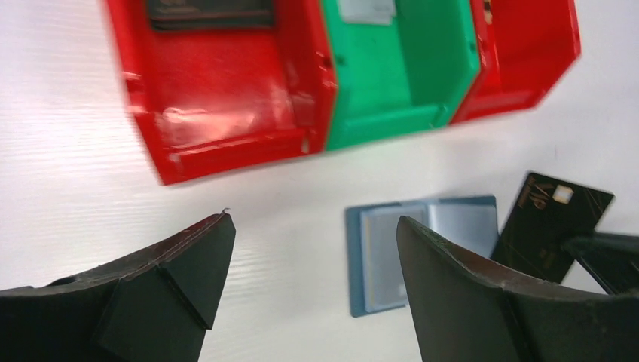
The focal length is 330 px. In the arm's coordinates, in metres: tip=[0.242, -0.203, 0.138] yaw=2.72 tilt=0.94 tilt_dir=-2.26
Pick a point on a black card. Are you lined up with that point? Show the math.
Black card: at (560, 207)
Where the gripper would land if lowered vertically: (265, 204)
Error right in the picture ~ 0.196 m
Error up in the picture ~ 0.001 m
Picture right, in the arm's axes = (cos(yaw), sin(yaw)) = (cos(2.72), sin(2.72)) = (-0.912, 0.409)
Picture up, in the arm's axes = (-sin(yaw), cos(yaw)) = (-0.409, -0.912)
Move = error right * picture right + error up * picture up = 0.196 * (-0.912, 0.409) + 0.001 * (-0.409, -0.912) = (-0.179, 0.079) m
Target = tip + move = (0.242, -0.203) + (-0.179, 0.079) = (0.063, -0.124) m
Length of the move = sqrt((-0.179)**2 + 0.079**2) = 0.196 m
Lined up (within 0.02 m)? 0.196 >= 0.02, so no
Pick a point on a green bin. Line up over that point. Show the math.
Green bin: at (407, 62)
Where the gripper would land if lowered vertically: (265, 204)
Error right in the picture ~ 0.131 m
Error up in the picture ~ 0.133 m
Picture right, in the arm's axes = (cos(yaw), sin(yaw)) = (cos(2.72), sin(2.72)) = (-0.912, 0.409)
Picture up, in the arm's axes = (-sin(yaw), cos(yaw)) = (-0.409, -0.912)
Move = error right * picture right + error up * picture up = 0.131 * (-0.912, 0.409) + 0.133 * (-0.409, -0.912) = (-0.174, -0.068) m
Target = tip + move = (0.242, -0.203) + (-0.174, -0.068) = (0.068, -0.271) m
Length of the move = sqrt((-0.174)**2 + (-0.068)**2) = 0.187 m
Lined up before moving (within 0.02 m)? 0.187 >= 0.02, so no
